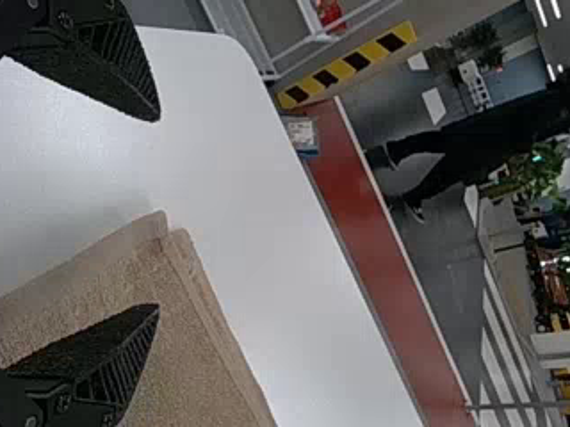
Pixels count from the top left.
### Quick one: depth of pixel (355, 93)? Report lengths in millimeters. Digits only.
3423

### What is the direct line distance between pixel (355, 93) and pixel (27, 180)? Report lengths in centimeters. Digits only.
345.0

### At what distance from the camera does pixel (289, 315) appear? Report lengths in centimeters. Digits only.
39.0

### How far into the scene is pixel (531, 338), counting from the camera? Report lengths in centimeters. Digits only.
650.8

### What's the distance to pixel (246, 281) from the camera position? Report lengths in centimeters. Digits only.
35.7

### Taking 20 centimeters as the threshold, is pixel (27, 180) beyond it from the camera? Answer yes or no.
yes

